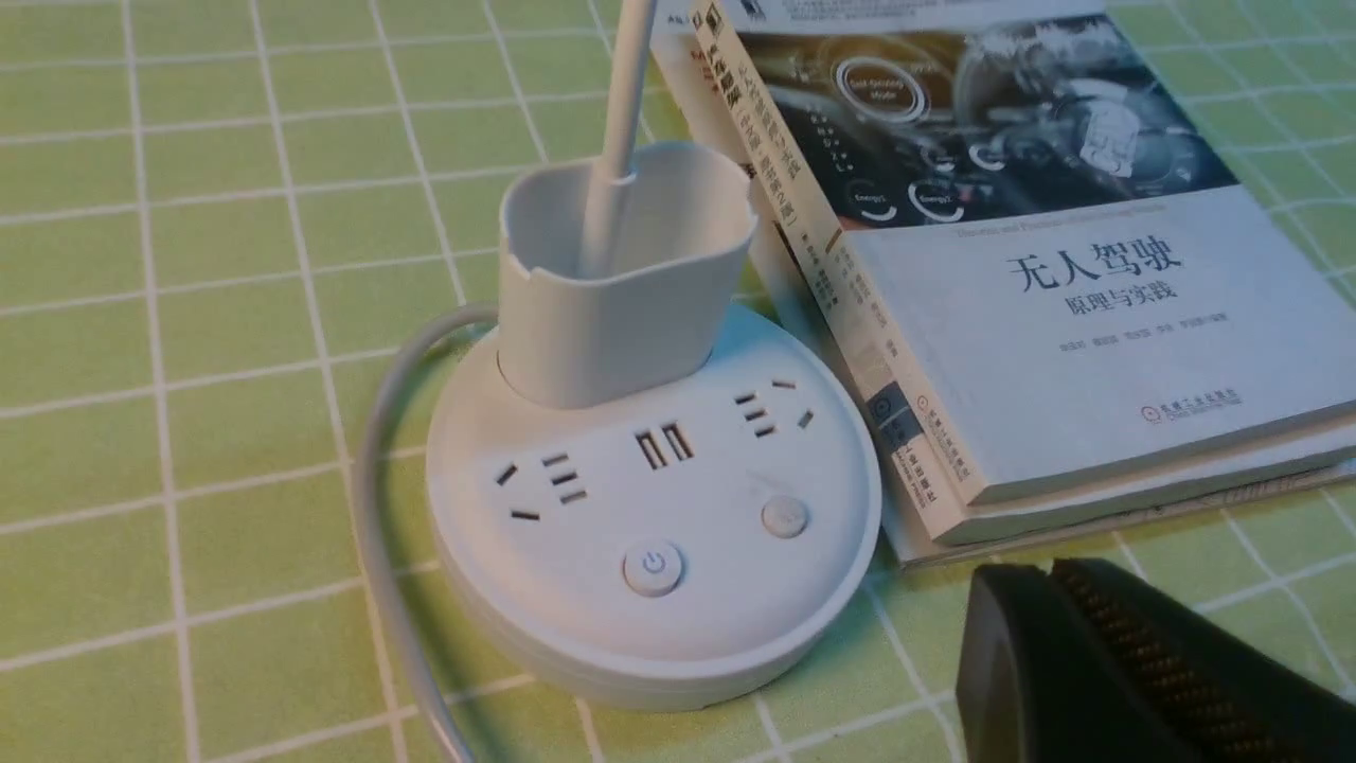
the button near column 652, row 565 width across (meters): 0.015
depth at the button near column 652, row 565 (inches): 9.9
